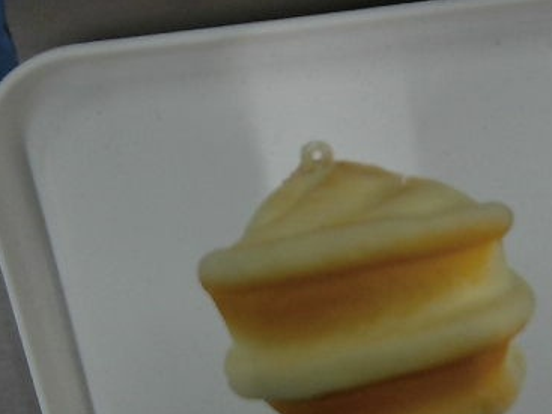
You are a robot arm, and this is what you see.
Of the pair point 262,381 and point 190,411, the one farther out is point 190,411.
The camera's distance to point 66,380 comes out to 22.7 centimetres.
Looking at point 494,231 and point 20,384, the one further back is point 20,384.
In camera coordinates, point 454,133 has a depth of 20.4 centimetres.
The distance between the lens and point 288,319 is 11.4 centimetres.
The distance separating point 494,231 and point 190,411 is roughly 14.7 centimetres.
